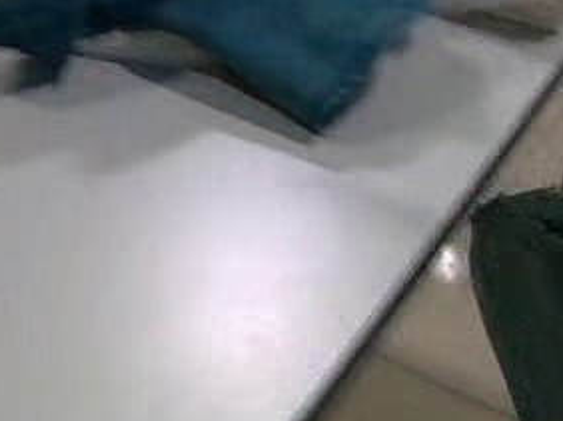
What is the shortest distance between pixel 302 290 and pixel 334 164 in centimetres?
8.4

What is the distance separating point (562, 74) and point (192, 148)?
204mm

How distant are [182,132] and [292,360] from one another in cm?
15.1

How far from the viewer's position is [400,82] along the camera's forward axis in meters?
0.43

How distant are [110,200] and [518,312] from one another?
26.5 centimetres

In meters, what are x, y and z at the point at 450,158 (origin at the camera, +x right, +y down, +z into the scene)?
(0.073, -0.022, 0.373)

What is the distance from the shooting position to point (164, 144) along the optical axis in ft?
1.24

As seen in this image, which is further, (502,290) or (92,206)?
(92,206)

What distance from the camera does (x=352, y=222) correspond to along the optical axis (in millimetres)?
334

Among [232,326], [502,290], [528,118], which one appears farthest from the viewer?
[528,118]

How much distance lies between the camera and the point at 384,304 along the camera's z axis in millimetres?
297

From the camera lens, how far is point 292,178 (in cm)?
35.7

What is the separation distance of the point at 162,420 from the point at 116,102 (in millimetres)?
205

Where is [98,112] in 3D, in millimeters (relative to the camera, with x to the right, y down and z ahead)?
(-92, -48, 402)

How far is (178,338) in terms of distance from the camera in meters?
0.28

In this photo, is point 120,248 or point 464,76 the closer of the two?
point 120,248

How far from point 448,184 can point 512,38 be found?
0.15m

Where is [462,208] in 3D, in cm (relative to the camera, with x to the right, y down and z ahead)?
(7.3, 0.0, 35.0)

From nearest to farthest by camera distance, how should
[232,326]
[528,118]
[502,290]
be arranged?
[502,290] → [232,326] → [528,118]

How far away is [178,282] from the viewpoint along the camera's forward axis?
302 mm

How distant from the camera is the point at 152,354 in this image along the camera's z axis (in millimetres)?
273

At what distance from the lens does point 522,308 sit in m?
0.10

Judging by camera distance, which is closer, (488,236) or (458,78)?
(488,236)
